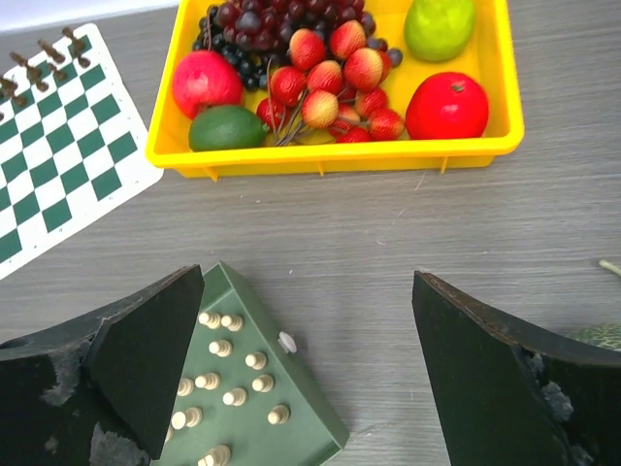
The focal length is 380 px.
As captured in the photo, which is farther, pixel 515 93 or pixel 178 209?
pixel 178 209

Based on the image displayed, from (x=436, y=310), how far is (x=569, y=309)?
0.917 feet

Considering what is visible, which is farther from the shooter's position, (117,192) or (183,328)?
(117,192)

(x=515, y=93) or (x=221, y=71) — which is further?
(x=221, y=71)

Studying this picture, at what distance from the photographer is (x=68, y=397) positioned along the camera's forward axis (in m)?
0.070

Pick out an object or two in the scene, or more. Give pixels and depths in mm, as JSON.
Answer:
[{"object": "green tray", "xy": [290, 413], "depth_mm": 342}]

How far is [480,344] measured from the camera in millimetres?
89

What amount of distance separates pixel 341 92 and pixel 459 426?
34.6cm

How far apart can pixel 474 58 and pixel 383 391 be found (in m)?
0.355

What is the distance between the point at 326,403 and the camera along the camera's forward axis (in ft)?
1.081

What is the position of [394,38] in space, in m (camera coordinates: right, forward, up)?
(0.099, 0.454, 0.233)

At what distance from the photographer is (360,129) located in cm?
38.6

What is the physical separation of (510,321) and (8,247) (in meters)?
0.572

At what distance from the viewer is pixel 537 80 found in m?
0.404

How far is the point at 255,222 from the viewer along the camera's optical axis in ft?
1.357

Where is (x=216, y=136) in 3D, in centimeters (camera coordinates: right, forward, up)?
(-9.8, 38.9, 9.9)

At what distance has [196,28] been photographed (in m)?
0.475

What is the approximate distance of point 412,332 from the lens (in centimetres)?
34.5
